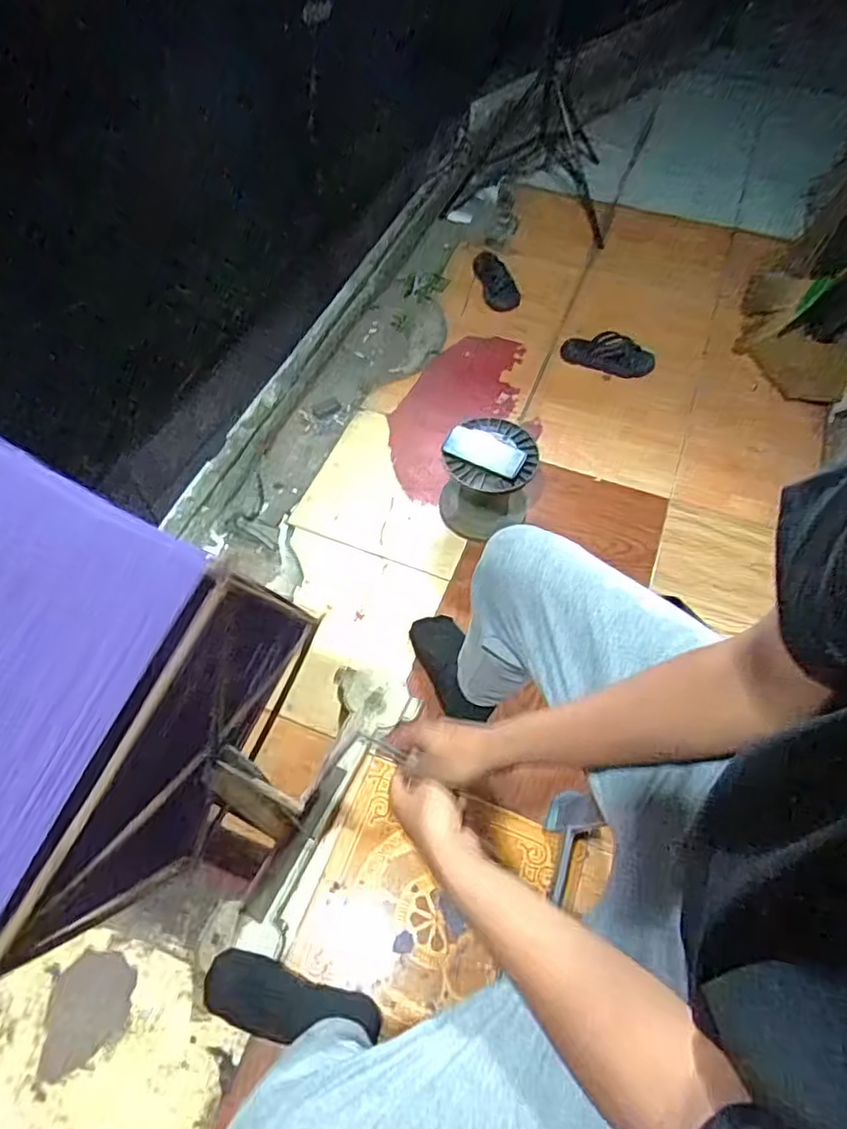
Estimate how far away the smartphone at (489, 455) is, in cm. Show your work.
Edges: (448, 435), (522, 465)
Real size across the view ≈ 16.1 cm
Apparent size = √((522 − 448)² + (465 − 435)²) = 80 px
Focal length ≈ 610 px
Depth = focal length × real size / apparent size = 610 × 16.1 / 80 = 122.8 cm
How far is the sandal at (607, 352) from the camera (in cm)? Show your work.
Edges: (564, 341), (654, 368)
Real size across the view ≈ 24.6 cm
Apparent size = √((654 − 564)² + (368 − 341)²) = 94 px
Depth = focal length × real size / apparent size = 610 × 24.6 / 94 = 159.6 cm
